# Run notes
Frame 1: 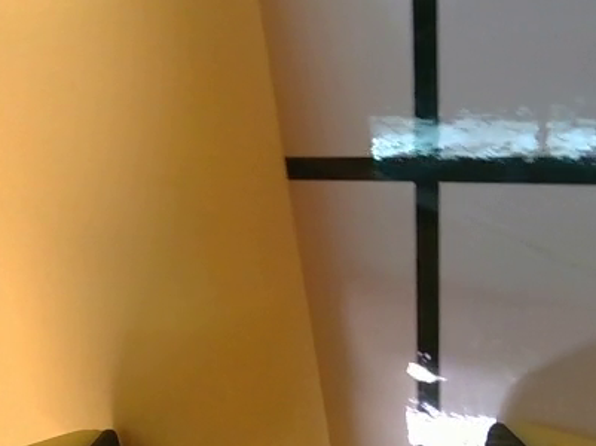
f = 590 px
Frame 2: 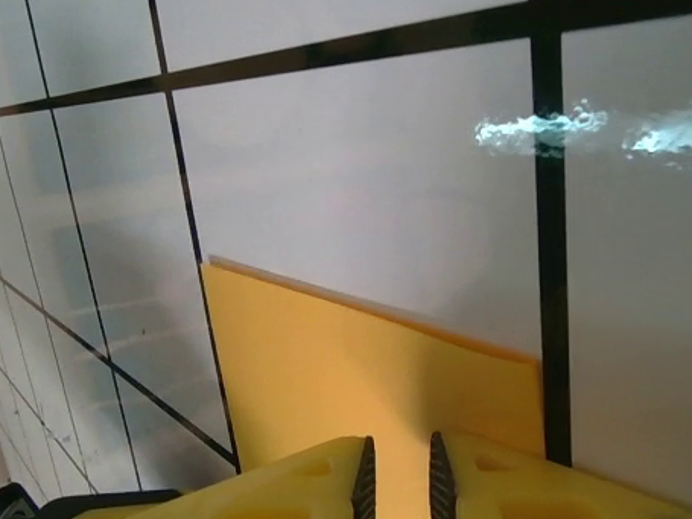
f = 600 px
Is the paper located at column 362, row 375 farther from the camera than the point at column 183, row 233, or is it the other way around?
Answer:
point at column 183, row 233
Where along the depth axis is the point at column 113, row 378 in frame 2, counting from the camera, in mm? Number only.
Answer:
246
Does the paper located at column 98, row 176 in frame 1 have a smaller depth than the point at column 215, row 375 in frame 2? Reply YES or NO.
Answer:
YES.
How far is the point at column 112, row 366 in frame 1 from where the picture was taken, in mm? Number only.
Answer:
98
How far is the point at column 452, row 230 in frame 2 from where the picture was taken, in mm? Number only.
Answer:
82
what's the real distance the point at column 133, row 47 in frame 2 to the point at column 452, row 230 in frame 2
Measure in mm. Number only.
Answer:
106
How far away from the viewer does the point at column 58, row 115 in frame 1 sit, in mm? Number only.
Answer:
93
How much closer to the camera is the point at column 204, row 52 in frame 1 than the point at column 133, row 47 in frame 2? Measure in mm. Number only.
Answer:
65
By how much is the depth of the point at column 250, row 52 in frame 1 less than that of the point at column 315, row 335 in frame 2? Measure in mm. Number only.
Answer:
28
